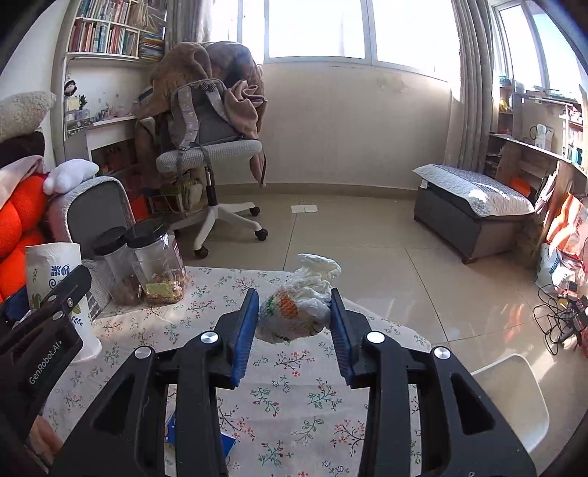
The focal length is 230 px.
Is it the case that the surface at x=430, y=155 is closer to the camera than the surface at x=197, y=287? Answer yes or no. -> No.
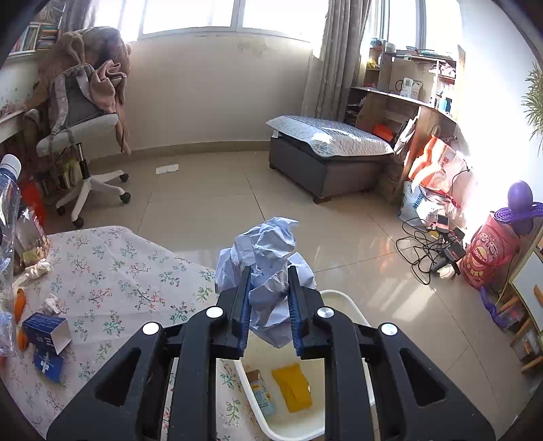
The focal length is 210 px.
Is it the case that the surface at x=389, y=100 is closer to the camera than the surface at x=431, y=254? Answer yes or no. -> No.
